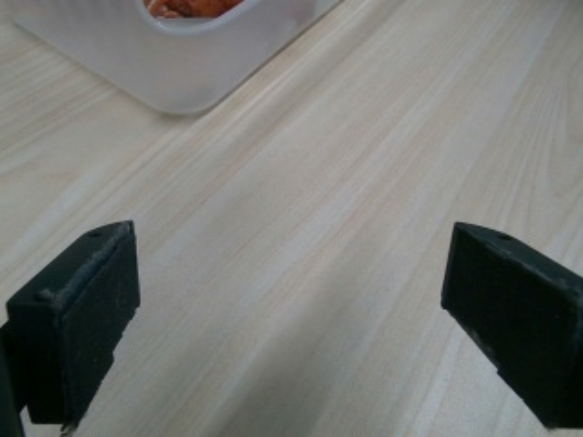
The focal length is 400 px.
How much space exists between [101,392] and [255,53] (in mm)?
157

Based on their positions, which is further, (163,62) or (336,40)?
(336,40)

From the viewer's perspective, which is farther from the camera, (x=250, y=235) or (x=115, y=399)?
(x=250, y=235)

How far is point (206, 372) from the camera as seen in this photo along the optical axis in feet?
0.42

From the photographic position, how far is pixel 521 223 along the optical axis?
183 mm

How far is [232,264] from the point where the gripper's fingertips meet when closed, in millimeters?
43

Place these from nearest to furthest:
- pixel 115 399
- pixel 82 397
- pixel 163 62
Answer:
pixel 82 397 < pixel 115 399 < pixel 163 62

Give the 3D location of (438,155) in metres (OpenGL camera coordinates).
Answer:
(0.070, 0.030, -0.197)

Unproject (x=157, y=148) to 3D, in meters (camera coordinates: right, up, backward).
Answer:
(-0.060, 0.031, -0.171)

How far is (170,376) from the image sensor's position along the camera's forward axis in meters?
0.12

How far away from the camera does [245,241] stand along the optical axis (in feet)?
0.51

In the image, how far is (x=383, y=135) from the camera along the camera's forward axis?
19.8cm

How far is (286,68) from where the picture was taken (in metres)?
0.21

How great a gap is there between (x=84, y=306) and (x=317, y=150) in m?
0.14

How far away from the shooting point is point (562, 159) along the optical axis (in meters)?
0.21

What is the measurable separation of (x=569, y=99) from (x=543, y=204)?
0.09m

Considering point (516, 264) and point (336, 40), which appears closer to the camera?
point (516, 264)

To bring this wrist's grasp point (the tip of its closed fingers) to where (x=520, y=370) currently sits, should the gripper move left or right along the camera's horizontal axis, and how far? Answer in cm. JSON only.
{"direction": "right", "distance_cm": 4.4}

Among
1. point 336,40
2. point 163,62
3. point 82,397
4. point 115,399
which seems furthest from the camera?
point 336,40

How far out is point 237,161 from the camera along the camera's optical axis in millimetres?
175

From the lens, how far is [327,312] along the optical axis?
0.15 metres

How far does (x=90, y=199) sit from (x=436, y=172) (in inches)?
6.05

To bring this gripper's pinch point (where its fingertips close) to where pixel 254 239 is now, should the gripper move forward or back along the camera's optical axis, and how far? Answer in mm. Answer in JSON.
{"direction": "forward", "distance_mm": 42}

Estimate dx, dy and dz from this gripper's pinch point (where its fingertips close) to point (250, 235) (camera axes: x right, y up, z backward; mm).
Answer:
(-16, 1, -43)

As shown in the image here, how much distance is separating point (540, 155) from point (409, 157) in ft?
0.23

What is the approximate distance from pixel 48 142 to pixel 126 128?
0.03 metres

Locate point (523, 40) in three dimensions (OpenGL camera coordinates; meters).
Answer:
(0.147, 0.113, -0.263)
